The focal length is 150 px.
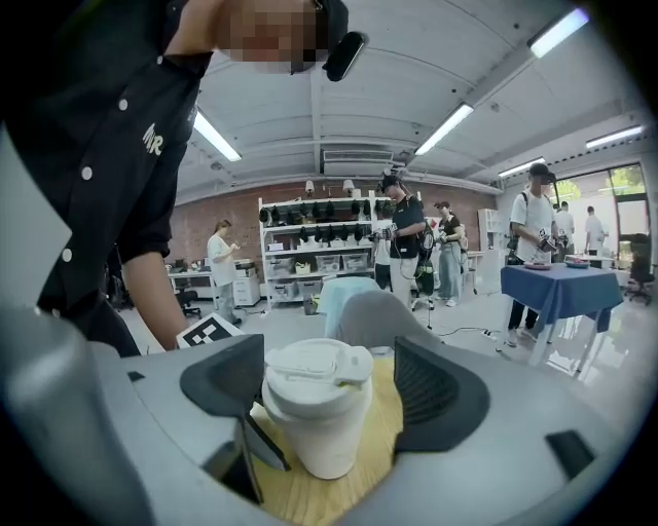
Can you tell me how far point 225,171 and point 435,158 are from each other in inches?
192.11

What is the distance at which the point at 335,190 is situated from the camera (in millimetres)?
2875

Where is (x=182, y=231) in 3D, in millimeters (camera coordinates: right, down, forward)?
(-3745, -765, 3144)

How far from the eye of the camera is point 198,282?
10.413 feet

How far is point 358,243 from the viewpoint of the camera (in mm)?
2686

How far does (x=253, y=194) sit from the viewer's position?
3.164 meters

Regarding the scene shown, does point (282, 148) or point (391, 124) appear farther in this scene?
point (282, 148)

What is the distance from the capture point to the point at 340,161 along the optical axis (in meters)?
2.832

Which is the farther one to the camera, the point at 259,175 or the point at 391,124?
the point at 259,175

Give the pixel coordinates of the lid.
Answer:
(316, 366)

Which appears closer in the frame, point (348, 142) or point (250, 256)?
point (348, 142)

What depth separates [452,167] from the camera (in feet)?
10.361

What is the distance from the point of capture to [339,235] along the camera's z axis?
2742 mm

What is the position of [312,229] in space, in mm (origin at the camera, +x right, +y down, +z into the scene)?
(-266, -557, 2707)

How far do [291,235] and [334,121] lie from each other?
2.169m

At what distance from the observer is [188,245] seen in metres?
3.191

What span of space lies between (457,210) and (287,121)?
448.3 cm

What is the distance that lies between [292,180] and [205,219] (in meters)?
2.339
